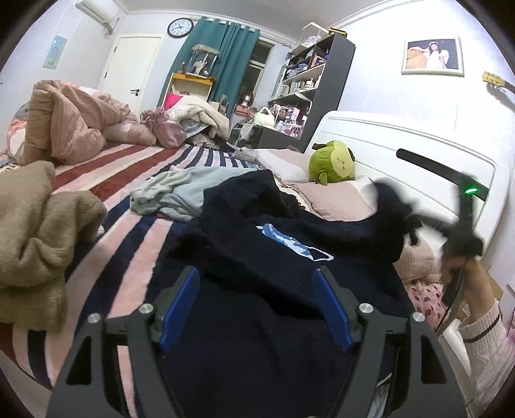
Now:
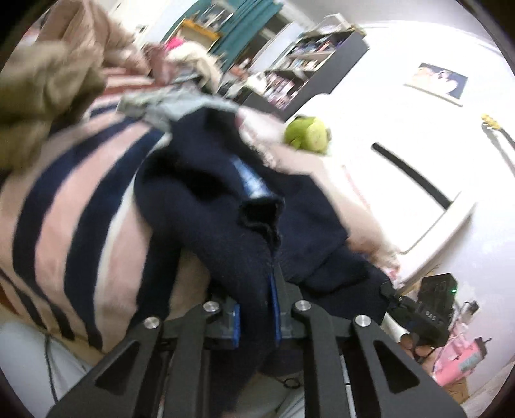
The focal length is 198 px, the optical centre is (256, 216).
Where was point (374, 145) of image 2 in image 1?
[399, 151]
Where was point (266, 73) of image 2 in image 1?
[270, 104]
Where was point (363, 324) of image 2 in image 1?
on the gripper
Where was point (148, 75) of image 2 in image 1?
[155, 143]
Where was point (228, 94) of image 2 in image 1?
[241, 136]
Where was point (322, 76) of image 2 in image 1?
[324, 92]
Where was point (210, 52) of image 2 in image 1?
[209, 100]
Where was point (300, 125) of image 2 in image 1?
[322, 156]
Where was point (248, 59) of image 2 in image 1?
[249, 95]
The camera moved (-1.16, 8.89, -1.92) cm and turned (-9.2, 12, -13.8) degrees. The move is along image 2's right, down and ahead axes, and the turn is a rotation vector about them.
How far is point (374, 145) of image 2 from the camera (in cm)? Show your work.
Same point in image 1: (399, 151)
Lens distortion: too large to triangulate
Depth ≈ 86.8 cm
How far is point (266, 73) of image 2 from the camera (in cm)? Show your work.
Same point in image 1: (270, 104)
Lens distortion: too large to triangulate
Depth ≈ 239.3 cm
